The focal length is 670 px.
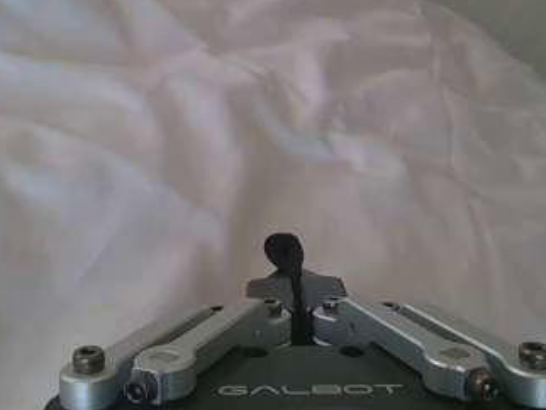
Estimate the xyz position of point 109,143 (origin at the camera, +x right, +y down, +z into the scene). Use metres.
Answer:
(-0.065, -0.025, 0.263)

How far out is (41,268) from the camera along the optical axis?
0.670ft

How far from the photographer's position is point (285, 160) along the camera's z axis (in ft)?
1.104

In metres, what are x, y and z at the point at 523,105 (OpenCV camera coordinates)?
(0.346, -0.138, 0.925)

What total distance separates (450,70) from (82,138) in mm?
623

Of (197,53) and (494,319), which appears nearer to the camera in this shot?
(494,319)

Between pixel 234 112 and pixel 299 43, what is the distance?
0.703 ft

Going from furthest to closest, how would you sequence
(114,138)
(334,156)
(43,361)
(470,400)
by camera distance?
(334,156) → (114,138) → (43,361) → (470,400)

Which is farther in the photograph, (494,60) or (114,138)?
(494,60)

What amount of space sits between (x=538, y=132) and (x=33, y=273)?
0.736 metres

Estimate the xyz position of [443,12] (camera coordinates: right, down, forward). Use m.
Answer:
(0.345, -0.391, 1.332)

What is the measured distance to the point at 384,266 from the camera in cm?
31.5

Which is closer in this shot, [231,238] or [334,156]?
[231,238]

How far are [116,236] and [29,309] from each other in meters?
0.046

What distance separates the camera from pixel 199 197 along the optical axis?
0.885ft

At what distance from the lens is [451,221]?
397 millimetres

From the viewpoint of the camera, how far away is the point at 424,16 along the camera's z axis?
1084mm

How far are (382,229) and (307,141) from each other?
0.065m

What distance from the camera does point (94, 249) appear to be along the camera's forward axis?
8.76 inches

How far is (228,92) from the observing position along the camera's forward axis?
0.352m

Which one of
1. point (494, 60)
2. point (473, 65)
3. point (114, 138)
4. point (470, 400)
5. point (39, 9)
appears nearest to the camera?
point (470, 400)

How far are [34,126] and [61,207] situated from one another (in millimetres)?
45

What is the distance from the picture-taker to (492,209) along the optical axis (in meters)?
0.464
